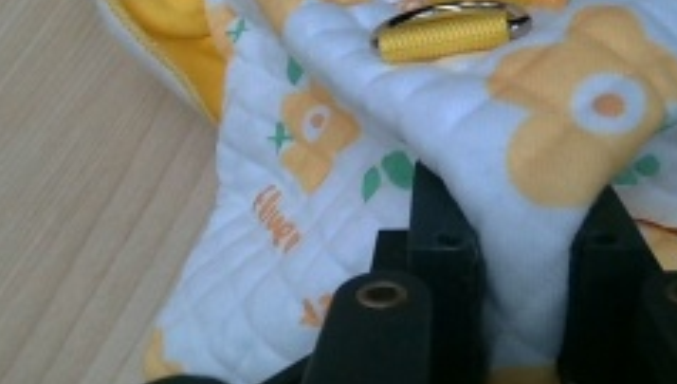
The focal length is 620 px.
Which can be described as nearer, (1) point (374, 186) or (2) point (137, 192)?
(1) point (374, 186)

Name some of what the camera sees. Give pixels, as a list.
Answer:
- garment (547,106)

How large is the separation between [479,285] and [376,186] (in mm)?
37

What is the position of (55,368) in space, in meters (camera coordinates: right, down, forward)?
(-0.082, 0.052, 0.200)

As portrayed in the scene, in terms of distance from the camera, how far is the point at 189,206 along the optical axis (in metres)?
0.199

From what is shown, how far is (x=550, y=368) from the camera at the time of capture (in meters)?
0.081

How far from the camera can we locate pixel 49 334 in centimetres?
20.2

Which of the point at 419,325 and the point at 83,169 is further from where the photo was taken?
the point at 83,169

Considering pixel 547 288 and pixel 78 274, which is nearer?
pixel 547 288

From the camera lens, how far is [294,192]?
14.0cm

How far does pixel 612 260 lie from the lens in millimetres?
72

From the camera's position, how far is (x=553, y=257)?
7.6cm

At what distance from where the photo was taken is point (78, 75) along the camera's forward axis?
0.212m

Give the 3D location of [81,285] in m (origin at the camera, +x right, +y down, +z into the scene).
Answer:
(-0.076, 0.028, 0.202)

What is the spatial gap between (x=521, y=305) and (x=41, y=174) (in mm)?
175

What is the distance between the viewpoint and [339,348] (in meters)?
0.064

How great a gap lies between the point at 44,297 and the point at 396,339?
0.169m
